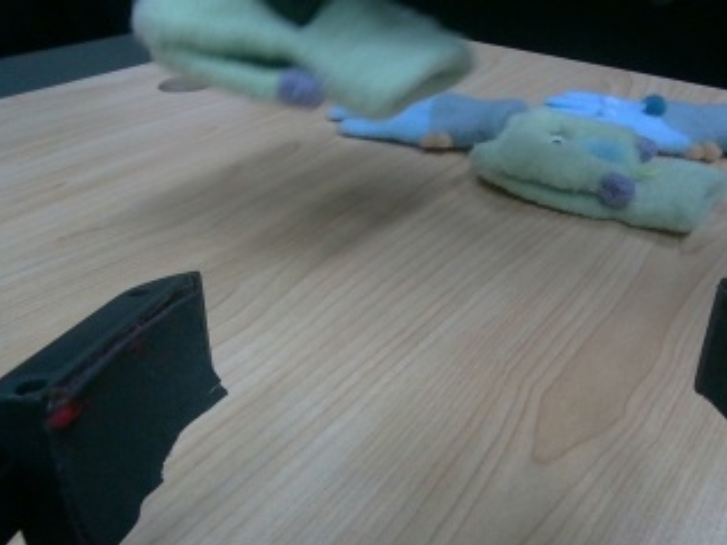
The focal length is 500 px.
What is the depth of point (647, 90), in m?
0.38
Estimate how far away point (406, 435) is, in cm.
14.7
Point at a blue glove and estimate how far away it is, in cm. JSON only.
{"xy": [452, 120], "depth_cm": 30.3}
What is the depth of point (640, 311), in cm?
18.8
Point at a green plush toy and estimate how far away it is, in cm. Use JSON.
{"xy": [571, 162], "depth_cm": 23.6}
